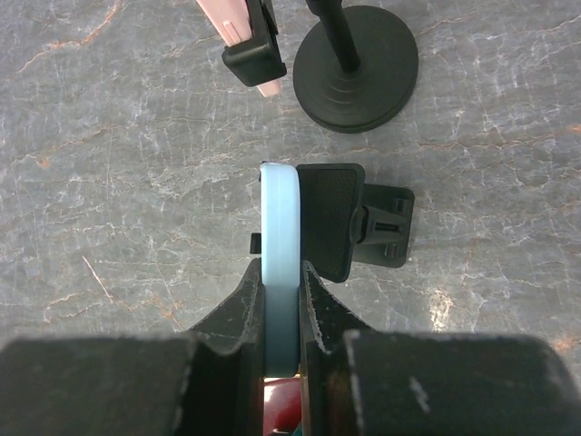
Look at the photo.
I want to know how far the spot at pixel x=163, y=24 is from the camera. Reply in plain English.

It's 15.4 in away.

How do the phone at x=280, y=228 and the spot at pixel x=274, y=160 compare, which is closer to the camera? Reply in plain English.

That's the phone at x=280, y=228.

Camera-to-spot at pixel x=477, y=409 range? Reply in plain English.

Looks like 1.2 in.

Out of the spot at pixel x=122, y=285 and the spot at pixel x=357, y=198, which one is the farther away? Reply in plain English.

the spot at pixel x=122, y=285

Q: distance between the spot at pixel x=163, y=24 and the phone at x=280, y=228? Reply in plain English.

15.0 in or so.

Tell me the distance between the camera and the spot at pixel x=394, y=215. Reply in plain English.

Around 10.7 in.

distance camera the spot at pixel x=283, y=44
Reply in plain English.

The camera is 13.7 in from the spot at pixel x=283, y=44.

